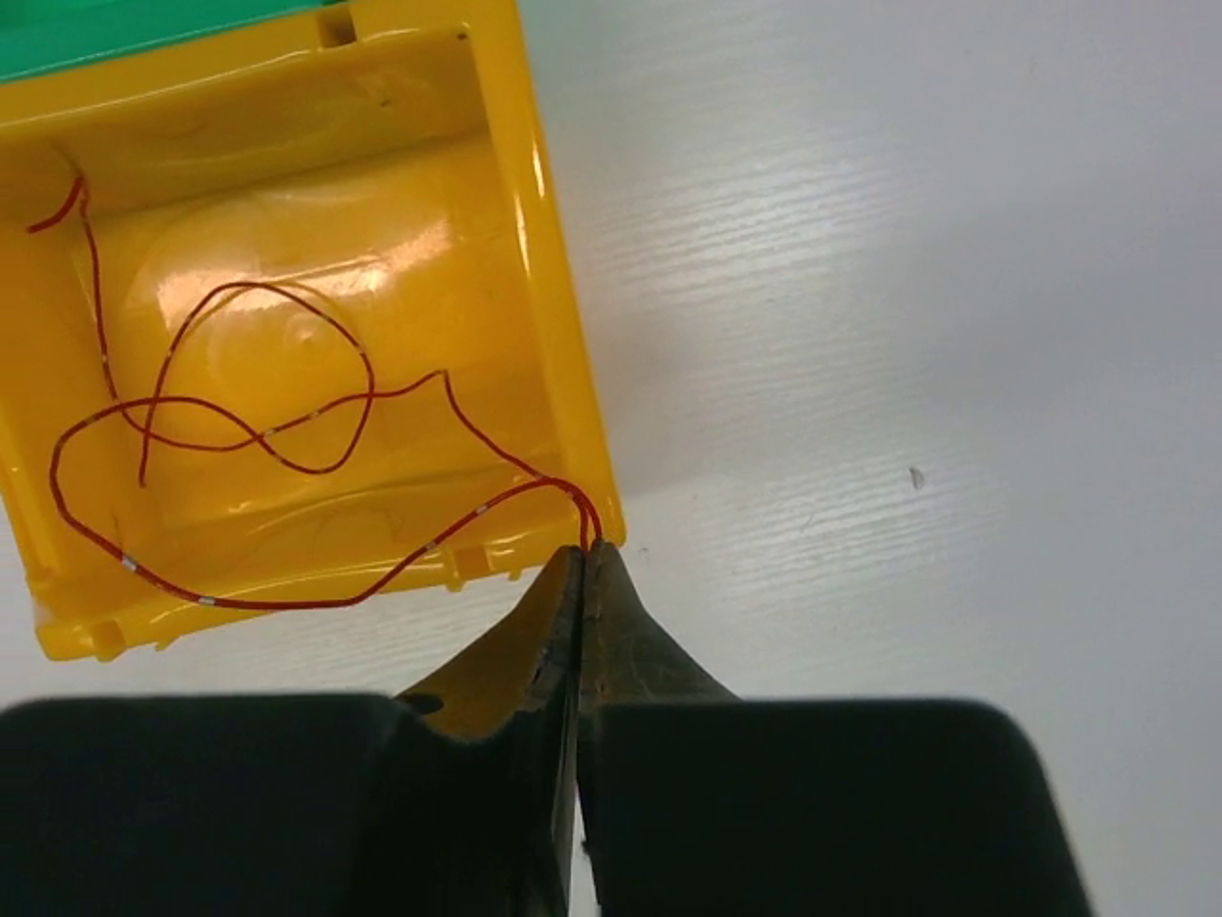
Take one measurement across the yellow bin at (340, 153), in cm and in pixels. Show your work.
Actual span: about 12.5 cm
Edge pixels: (214, 36), (333, 605)
Span in the image = sqrt((333 - 214)^2 + (605 - 36)^2) = 581 px
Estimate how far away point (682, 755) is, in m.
0.03
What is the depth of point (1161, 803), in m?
0.27
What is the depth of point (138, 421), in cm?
23.7
